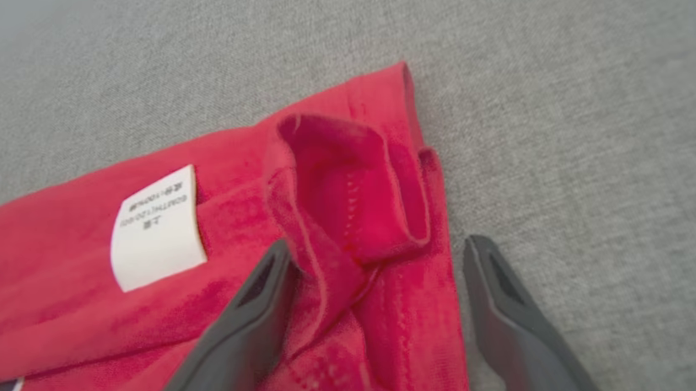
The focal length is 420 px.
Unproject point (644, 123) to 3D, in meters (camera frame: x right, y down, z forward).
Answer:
(0.062, -0.015, 0.083)

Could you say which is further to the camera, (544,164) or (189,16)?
(189,16)

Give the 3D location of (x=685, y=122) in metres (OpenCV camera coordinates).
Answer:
(0.069, -0.015, 0.080)

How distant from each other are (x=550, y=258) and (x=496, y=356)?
2.2cm

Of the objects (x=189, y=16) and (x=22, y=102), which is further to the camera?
(x=22, y=102)

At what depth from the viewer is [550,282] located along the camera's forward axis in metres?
0.08

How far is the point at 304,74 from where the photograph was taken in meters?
0.13

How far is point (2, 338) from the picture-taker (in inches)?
4.97

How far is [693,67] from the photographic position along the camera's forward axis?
0.08 m

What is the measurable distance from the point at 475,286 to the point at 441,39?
7.1cm

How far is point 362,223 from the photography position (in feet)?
0.31

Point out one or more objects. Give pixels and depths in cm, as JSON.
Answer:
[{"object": "red cloth", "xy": [48, 280], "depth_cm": 12.7}, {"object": "label", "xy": [159, 227], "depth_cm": 11.2}]

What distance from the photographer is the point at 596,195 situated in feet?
0.27

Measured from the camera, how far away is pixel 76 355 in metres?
0.12

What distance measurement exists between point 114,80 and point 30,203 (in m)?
0.07

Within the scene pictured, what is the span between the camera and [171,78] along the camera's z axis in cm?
16.6

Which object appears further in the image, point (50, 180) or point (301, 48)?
point (50, 180)

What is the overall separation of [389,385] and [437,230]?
34 millimetres
